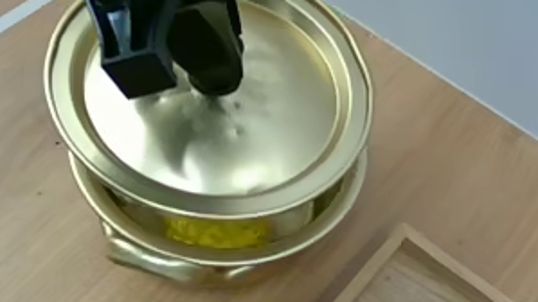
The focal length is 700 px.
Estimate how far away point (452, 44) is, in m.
0.510
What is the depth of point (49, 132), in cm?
45.9
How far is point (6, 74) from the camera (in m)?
0.477
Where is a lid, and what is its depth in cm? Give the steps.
Pixel: (252, 153)
Edges: (63, 136), (361, 62)
Apparent size = √((361 - 63)² + (136 - 62)²) = 307 px
Actual size ≈ 16.2 cm
Distance = focal length × actual size / apparent size = 700 × 16.2 / 307 = 36.9 cm
